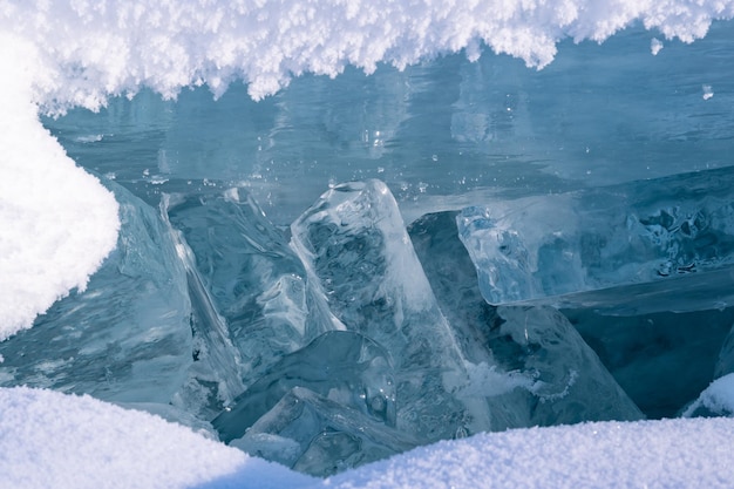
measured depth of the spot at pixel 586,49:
2.09 m
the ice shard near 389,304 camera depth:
2.24 m
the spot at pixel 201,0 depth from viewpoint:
2.00 m
